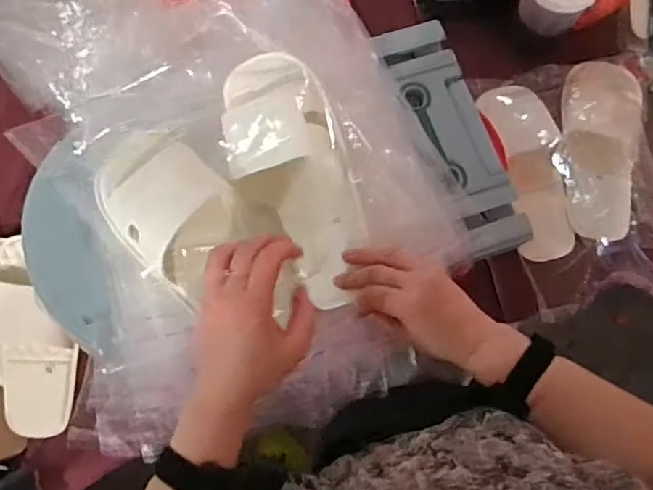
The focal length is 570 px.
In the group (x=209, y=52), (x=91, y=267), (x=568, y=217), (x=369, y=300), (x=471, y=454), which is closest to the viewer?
(x=471, y=454)

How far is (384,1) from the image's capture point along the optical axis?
97.3cm

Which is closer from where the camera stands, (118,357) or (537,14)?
(118,357)

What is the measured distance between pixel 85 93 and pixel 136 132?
0.252 feet

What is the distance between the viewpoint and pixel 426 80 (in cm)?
71.1

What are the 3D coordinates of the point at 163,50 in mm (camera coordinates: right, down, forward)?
(-189, -226, 663)

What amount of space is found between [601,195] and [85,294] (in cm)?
72.6

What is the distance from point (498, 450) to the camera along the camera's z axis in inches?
15.46

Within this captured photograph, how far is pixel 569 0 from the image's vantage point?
2.568 ft

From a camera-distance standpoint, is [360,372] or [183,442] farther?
[360,372]

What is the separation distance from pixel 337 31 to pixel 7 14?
529mm

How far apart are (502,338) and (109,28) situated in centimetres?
54.8

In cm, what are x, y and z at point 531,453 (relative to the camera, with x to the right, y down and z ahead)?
(13.8, 14.0, 38.3)

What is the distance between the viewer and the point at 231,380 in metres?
0.444

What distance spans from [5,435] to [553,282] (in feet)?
2.677

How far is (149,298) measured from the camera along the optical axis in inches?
22.39

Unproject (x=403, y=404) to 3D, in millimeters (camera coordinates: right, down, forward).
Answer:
(117, 243, 872)

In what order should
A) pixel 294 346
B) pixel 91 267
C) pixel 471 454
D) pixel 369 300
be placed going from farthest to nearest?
pixel 91 267 > pixel 369 300 > pixel 294 346 > pixel 471 454

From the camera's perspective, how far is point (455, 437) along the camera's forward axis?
0.435 meters

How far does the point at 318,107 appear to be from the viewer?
0.582 meters

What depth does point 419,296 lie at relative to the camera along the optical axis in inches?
19.96

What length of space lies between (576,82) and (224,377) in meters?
0.782

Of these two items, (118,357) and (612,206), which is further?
(612,206)
